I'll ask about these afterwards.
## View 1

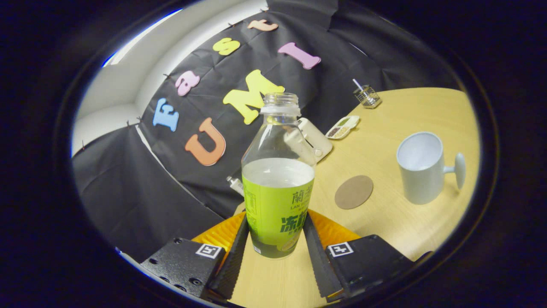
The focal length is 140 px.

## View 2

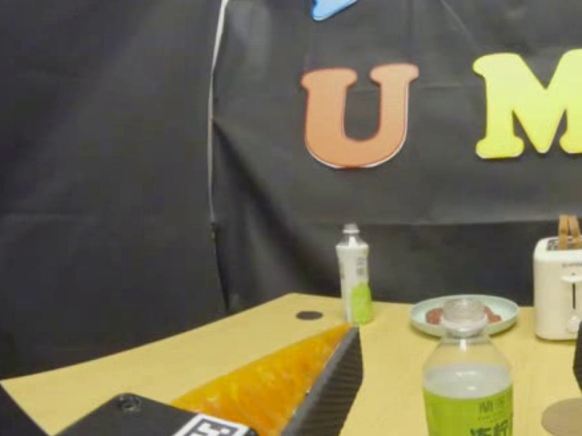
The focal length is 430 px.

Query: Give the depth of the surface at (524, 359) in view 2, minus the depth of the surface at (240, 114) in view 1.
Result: -29.4 cm
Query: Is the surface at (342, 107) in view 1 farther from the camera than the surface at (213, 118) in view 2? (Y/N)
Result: N
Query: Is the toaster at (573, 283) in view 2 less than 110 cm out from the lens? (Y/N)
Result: Y
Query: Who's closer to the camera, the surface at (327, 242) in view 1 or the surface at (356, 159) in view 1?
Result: the surface at (327, 242) in view 1
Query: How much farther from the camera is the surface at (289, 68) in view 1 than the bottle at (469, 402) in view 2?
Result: 45.4 cm
